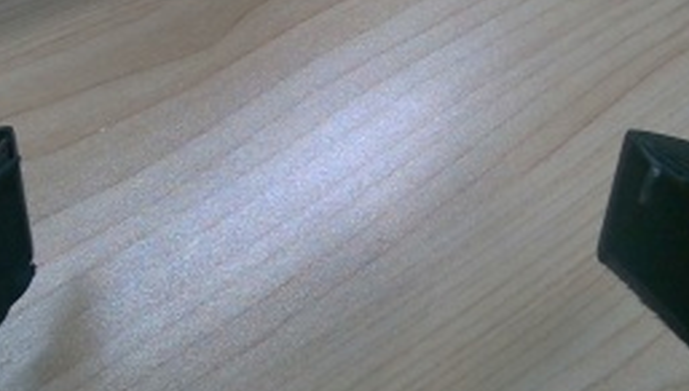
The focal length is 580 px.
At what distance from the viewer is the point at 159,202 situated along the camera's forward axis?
12.4 centimetres

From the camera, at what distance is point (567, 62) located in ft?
0.542

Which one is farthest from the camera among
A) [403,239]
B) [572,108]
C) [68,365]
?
[572,108]

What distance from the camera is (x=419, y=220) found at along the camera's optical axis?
136 mm

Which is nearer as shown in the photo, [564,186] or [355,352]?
[355,352]

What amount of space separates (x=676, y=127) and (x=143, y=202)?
0.139 metres

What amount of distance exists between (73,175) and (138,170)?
0.014 meters

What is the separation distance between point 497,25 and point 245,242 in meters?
0.096

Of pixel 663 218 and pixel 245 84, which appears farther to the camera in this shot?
pixel 245 84

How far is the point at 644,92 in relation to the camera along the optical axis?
166mm

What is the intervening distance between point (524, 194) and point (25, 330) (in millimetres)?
114

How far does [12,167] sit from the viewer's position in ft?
0.257

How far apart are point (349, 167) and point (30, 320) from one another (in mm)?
75

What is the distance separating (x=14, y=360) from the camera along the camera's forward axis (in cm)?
10.6

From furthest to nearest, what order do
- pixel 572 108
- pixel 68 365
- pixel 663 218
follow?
pixel 572 108 → pixel 68 365 → pixel 663 218

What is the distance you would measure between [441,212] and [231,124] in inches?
2.08

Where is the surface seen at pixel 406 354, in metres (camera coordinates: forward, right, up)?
(0.123, 0.012, -0.032)

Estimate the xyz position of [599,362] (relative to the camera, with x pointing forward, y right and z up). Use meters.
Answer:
(0.131, 0.053, -0.035)

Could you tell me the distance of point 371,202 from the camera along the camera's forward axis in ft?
0.444

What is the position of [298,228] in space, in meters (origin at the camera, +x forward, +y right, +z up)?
(0.129, -0.010, -0.007)

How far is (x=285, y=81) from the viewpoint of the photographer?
144 mm

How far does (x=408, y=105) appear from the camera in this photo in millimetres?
148
